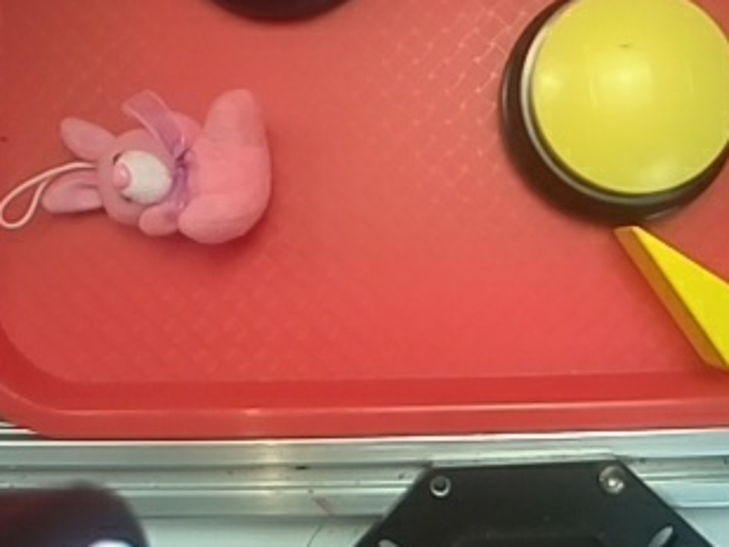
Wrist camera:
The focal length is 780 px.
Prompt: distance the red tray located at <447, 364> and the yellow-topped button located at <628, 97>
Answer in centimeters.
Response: 11.4 cm

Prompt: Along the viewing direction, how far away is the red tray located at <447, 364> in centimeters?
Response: 28.7 cm

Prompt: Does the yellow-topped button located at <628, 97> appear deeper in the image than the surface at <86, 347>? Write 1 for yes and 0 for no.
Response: 0

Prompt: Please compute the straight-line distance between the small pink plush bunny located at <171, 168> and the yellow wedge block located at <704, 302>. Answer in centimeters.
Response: 18.9 cm

